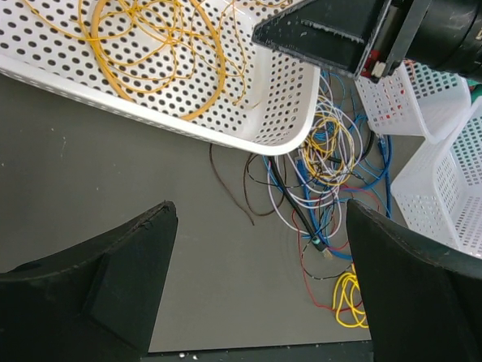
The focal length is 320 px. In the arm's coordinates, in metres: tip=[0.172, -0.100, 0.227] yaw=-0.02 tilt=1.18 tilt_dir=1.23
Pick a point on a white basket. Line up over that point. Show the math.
White basket: at (271, 122)
Where the gripper would land: (133, 221)
Offset right in the picture ≈ 0.153 m
Offset up in the picture ≈ 0.128 m
Picture right, in the arm's axes = (cos(yaw), sin(yaw)) = (cos(-0.02), sin(-0.02)) = (1.000, -0.020)
Picture up, in the arm's axes = (-sin(yaw), cos(yaw)) = (0.020, 1.000)
Move = offset right · picture right + offset up · picture up = 0.153 · (1.000, -0.020) + 0.128 · (0.020, 1.000) = (0.156, 0.125) m
Target = tip + move = (0.172, -0.100) + (0.156, 0.125) = (0.328, 0.025) m
Length of the move = √(0.156² + 0.125²) = 0.200 m
Lined up to begin with (within 0.02 m)? 0.200 ≥ 0.02, so no
